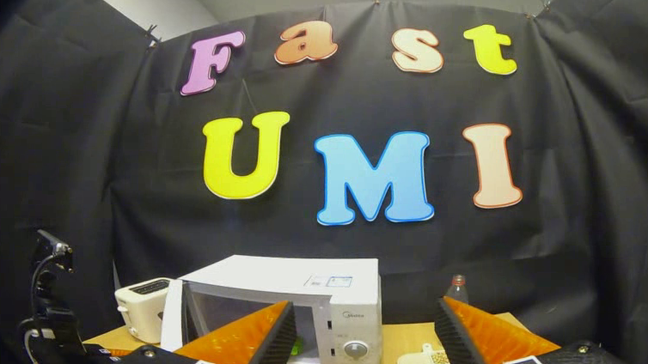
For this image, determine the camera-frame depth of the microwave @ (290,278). The depth is 54.1 cm.
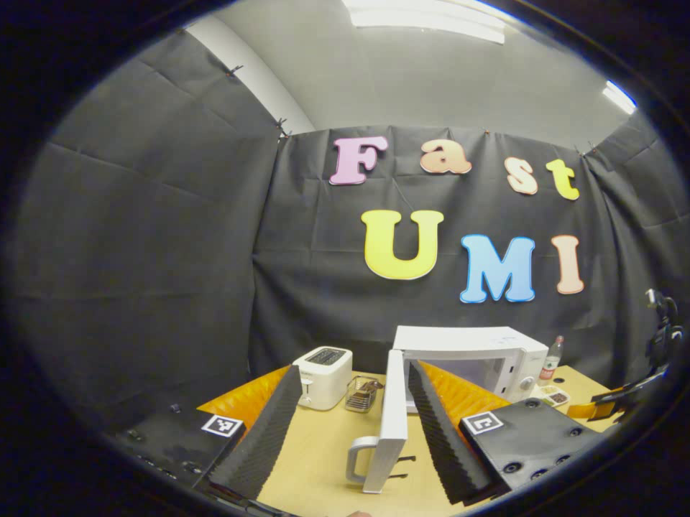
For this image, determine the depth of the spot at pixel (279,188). The depth is 110.2 cm.
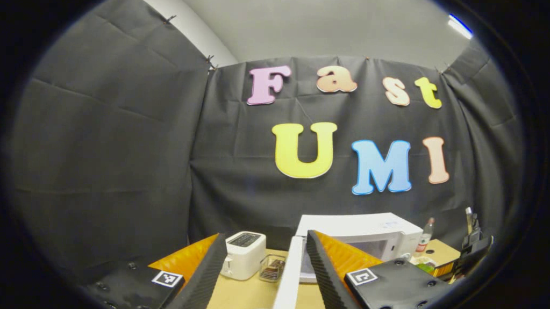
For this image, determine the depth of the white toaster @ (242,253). The depth is 47.3 cm.
